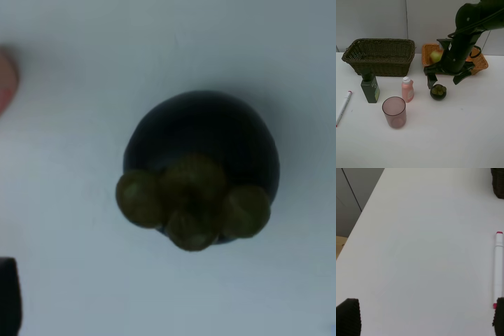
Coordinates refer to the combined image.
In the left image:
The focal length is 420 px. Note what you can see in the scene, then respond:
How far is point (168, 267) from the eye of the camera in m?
0.220

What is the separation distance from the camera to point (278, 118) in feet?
0.655

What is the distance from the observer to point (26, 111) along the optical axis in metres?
0.214

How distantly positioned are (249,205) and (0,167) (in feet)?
0.453

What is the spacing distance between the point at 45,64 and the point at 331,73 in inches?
5.30

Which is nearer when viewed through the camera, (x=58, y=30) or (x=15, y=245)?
(x=58, y=30)

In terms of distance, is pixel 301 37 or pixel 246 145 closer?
pixel 246 145

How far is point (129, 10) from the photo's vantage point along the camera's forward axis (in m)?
0.198

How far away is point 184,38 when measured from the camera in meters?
0.197

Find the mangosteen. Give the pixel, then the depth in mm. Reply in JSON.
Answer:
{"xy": [199, 168], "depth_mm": 147}

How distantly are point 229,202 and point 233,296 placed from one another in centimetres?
9.1

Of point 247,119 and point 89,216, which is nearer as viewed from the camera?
point 247,119

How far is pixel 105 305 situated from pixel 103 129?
0.312 feet

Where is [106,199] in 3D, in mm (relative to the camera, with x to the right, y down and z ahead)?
(-32, 16, 218)

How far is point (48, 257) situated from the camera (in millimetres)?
228

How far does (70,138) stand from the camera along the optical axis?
21.4 cm

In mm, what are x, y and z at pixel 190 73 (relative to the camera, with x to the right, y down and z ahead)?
(11, -45, 200)

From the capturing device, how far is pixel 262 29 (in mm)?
193
